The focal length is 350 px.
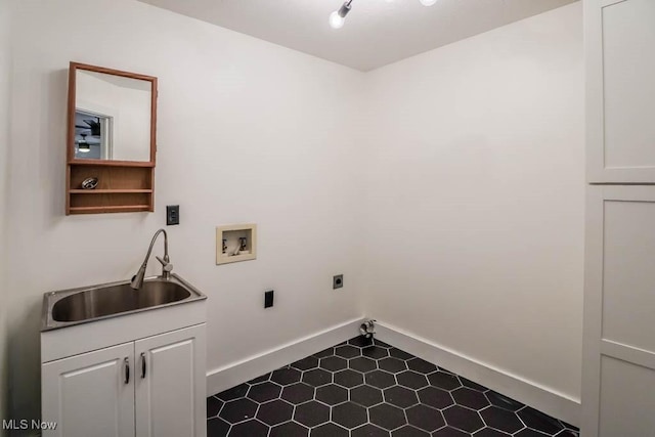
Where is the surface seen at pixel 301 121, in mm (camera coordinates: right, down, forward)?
(-191, -713, 2586)

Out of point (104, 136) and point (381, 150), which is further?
point (381, 150)

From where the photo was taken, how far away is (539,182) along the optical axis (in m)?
2.03

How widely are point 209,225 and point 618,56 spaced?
6.97ft

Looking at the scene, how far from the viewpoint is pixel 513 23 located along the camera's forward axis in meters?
2.09

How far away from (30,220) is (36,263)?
203 millimetres

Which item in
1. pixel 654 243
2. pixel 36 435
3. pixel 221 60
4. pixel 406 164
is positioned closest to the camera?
pixel 654 243

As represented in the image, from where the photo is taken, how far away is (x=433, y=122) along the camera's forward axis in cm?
254

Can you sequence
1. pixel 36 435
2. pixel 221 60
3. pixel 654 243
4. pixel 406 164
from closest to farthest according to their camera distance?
1. pixel 654 243
2. pixel 36 435
3. pixel 221 60
4. pixel 406 164

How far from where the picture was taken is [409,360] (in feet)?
8.68

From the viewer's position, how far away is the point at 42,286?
167cm

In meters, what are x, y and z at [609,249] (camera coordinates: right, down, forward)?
(1.11, 0.12, 1.39)

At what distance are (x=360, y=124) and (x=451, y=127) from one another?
0.82 meters

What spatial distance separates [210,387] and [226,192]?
121 cm

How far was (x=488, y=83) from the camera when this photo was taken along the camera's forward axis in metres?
2.23

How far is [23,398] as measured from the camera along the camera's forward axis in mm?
1643

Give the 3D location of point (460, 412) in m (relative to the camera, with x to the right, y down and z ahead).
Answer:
(0.77, 1.12, 2.04)

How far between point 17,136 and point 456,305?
8.69 ft

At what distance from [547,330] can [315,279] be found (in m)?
1.55

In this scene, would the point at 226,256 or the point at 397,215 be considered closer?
the point at 226,256

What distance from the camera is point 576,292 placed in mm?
1916

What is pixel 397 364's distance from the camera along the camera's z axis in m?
2.58
